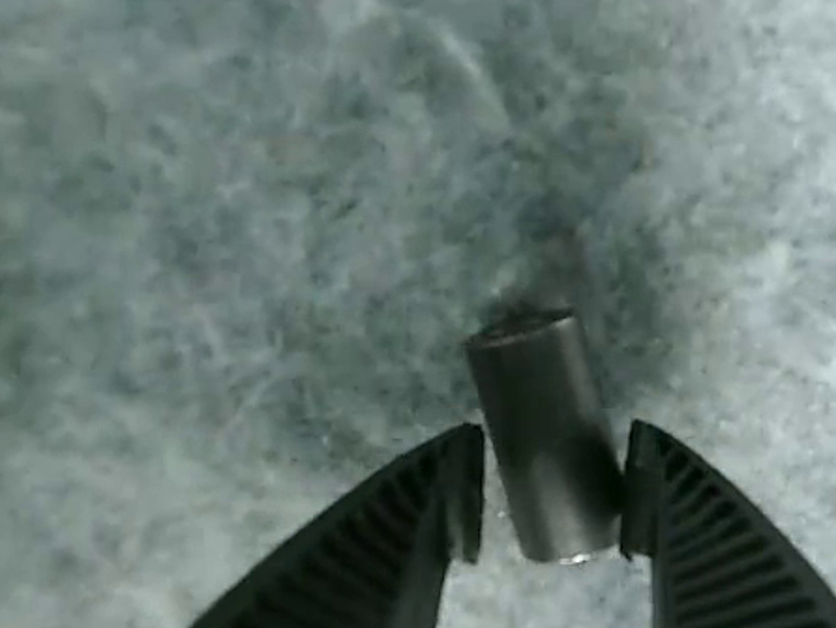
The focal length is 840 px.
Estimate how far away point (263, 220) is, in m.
0.121
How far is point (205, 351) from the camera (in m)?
0.120
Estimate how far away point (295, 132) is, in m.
0.121
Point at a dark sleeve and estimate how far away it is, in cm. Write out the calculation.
Position in the image: (538, 424)
Opposite edges: (496, 449), (606, 419)
Apparent size = √((606 − 496)² + (449 − 419)²) = 114 px
True size ≈ 1.5 cm
Depth = focal length × true size / apparent size = 840 × 1.5 / 114 = 11.1 cm
